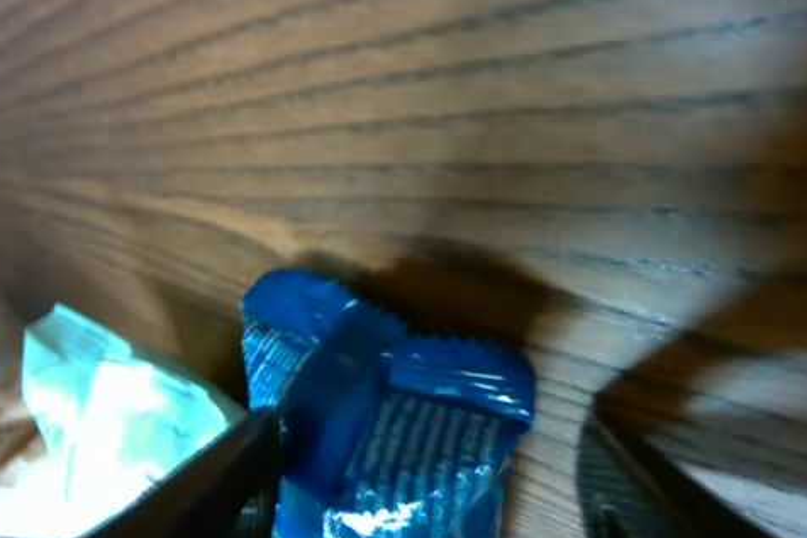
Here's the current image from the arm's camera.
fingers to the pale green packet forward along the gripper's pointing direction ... 28 millimeters
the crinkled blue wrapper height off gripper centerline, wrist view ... up by 8 millimeters
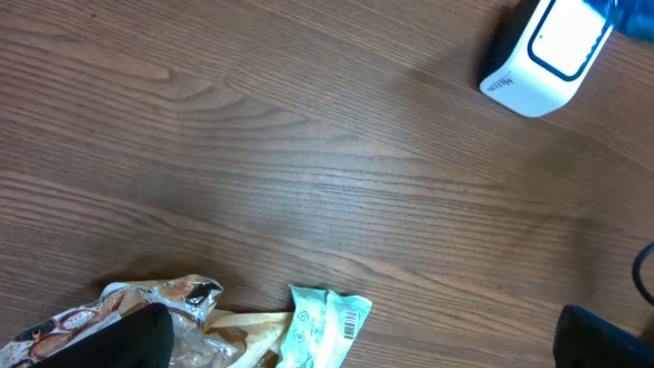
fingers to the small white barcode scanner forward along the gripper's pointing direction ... 330 millimeters
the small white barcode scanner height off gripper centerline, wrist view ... up by 61 millimeters
